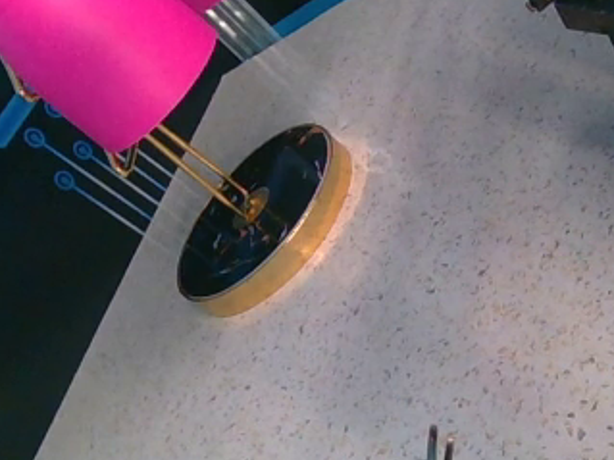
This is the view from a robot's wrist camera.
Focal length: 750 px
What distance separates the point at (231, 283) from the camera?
49.6 centimeters
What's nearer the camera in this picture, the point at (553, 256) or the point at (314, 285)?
The point at (553, 256)
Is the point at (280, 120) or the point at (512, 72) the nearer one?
The point at (512, 72)
